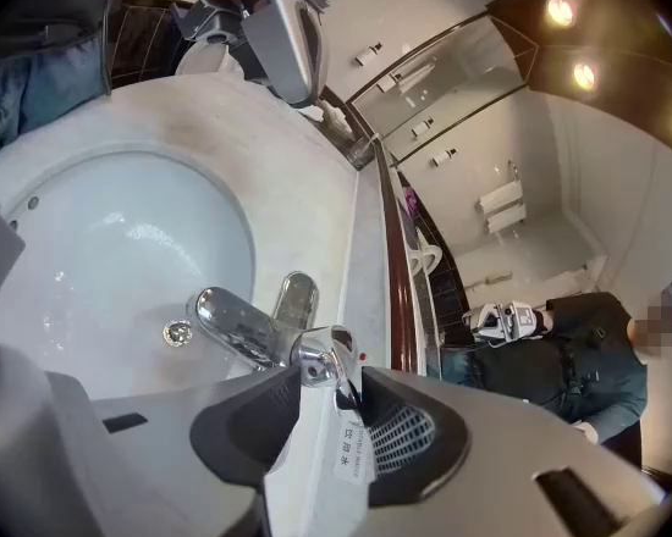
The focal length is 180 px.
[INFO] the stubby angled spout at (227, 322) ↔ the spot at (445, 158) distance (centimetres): 147.1
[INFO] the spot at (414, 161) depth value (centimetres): 116.3
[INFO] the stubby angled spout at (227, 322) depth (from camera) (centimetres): 10.8
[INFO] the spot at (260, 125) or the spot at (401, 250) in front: spot at (401, 250)
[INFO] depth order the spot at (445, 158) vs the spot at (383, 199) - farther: spot at (445, 158)
